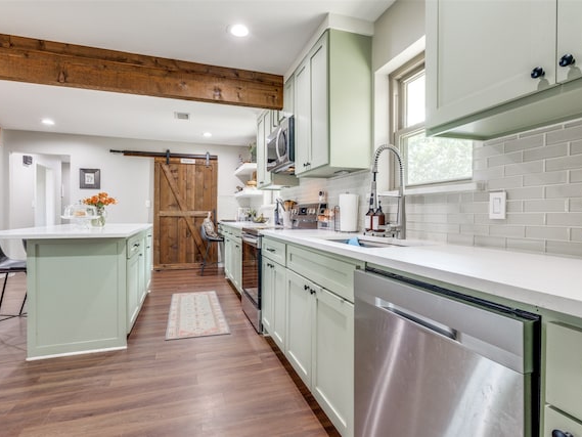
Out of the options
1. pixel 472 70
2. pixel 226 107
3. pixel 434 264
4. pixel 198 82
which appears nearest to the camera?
pixel 434 264

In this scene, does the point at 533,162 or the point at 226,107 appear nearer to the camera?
the point at 533,162

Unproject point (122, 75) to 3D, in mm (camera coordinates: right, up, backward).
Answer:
(-1496, 1268, -2809)

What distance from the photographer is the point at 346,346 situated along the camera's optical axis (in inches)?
53.5

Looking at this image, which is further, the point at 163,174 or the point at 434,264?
the point at 163,174

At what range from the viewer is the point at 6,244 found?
513 cm

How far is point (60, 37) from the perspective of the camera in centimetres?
253

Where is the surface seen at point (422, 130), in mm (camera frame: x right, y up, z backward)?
(831, 555, -2037)

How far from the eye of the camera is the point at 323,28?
92.7 inches

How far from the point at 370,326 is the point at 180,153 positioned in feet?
18.4

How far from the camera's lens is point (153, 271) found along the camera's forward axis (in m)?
5.54

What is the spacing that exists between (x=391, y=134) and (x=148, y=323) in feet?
8.71

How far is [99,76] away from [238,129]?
2.53 m

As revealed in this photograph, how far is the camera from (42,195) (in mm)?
6436

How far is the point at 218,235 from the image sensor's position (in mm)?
5692

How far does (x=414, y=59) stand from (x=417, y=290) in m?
1.72

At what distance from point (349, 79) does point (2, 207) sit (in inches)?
226

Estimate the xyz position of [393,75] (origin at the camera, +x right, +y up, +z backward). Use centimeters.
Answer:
(74, 103, -233)

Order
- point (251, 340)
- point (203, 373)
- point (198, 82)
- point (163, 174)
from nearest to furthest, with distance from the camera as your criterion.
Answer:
1. point (203, 373)
2. point (251, 340)
3. point (198, 82)
4. point (163, 174)

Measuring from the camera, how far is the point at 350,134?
2.36 meters

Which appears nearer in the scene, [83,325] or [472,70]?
[472,70]

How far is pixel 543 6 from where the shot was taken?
0.95 meters

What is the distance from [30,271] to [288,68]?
2.71m
